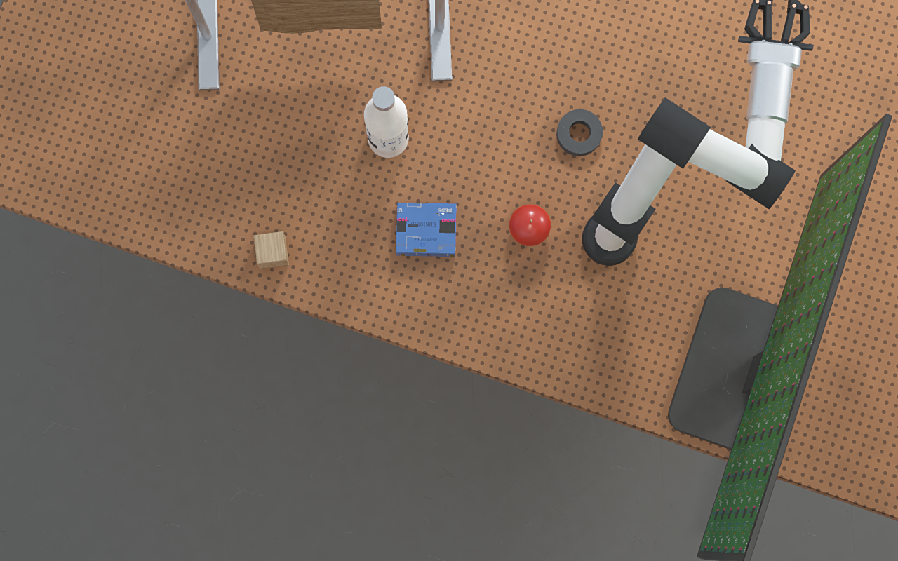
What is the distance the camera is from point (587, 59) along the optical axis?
248.5 centimetres

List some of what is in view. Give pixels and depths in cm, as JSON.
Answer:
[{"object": "bottle", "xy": [386, 123], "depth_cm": 229.8}, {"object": "monitor", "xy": [783, 362], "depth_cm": 208.1}]

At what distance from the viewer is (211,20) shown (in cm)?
247.7

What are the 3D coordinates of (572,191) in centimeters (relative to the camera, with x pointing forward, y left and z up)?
(245.5, -18.0, 13.0)

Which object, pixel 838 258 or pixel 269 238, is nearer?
pixel 838 258

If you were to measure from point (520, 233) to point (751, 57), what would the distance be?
44.6 cm

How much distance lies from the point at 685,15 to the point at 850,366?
57.1cm

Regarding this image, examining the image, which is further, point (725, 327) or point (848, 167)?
point (725, 327)

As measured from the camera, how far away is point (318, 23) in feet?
7.84

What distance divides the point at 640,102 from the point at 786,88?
39.2cm

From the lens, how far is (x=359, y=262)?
7.993 ft

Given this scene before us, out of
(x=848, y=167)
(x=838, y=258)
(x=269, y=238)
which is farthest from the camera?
(x=269, y=238)

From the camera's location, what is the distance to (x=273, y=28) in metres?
2.40

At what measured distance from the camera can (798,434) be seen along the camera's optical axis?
240.4 centimetres

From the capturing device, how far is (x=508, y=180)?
2.46 m

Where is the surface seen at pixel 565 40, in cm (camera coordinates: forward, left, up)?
(248.9, -17.3, 35.7)

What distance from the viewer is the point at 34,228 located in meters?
3.21

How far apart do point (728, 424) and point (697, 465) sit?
77.4 centimetres
